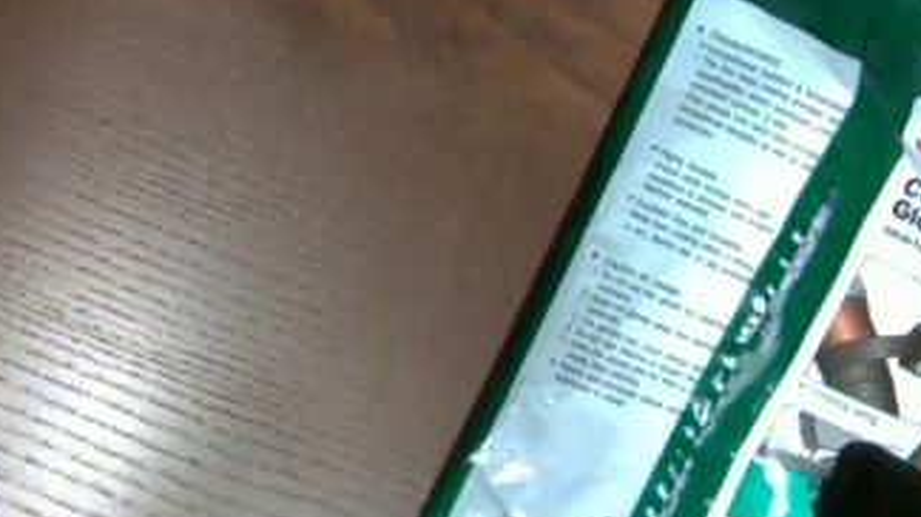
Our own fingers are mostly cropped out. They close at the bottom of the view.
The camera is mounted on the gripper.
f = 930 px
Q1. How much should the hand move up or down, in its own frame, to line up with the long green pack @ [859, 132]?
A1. Down: 0.030 meters

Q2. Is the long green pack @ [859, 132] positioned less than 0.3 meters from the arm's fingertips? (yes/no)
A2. Yes

